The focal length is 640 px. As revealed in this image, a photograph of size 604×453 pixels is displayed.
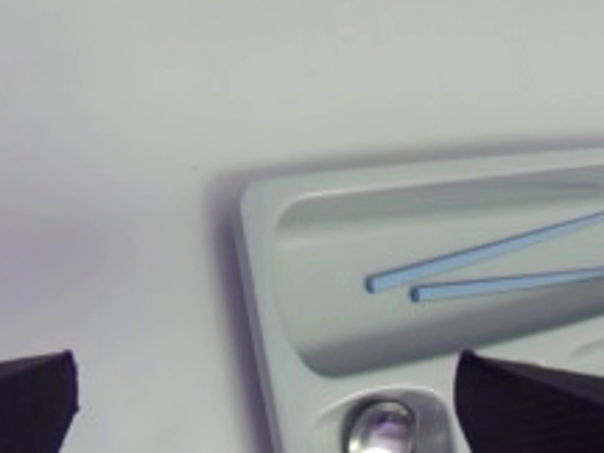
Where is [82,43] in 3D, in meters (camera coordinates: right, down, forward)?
(-0.103, -0.086, 0.279)

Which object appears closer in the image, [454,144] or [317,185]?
[317,185]

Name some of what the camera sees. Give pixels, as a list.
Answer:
- organizer (278,253)

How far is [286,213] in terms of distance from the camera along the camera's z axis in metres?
0.258

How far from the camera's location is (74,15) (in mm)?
282

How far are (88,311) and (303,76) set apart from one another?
157 mm

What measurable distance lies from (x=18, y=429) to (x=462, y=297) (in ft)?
0.834

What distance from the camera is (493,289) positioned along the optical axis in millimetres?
310

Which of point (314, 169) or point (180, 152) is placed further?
point (314, 169)

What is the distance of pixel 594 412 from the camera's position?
0.067 meters

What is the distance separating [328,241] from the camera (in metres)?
0.288

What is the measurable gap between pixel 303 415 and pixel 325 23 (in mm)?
207

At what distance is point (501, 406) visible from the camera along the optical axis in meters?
0.089

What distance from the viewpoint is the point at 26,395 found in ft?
0.266

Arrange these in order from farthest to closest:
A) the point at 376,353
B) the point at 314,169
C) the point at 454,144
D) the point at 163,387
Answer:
the point at 454,144 > the point at 314,169 > the point at 376,353 > the point at 163,387

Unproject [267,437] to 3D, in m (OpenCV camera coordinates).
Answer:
(-0.014, 0.088, 0.254)

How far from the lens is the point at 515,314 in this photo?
1.021 ft

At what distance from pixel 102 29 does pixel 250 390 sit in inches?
7.13
